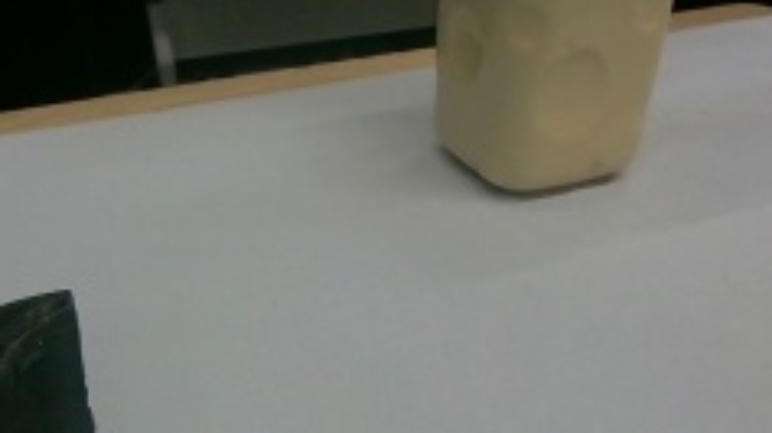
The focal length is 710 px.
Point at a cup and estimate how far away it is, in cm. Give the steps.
Pixel: (555, 43)
Opposite edges: (439, 44), (660, 54)
Size in the image = √((660 - 439)² + (54 - 44)²) = 221 px
True size ≈ 9.7 cm
Distance from the camera = focal length · true size / size in the image = 710 · 9.7 / 221 = 31.2 cm
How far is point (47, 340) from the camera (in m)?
0.078
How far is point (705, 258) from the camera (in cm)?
28.8
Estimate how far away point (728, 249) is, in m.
0.294
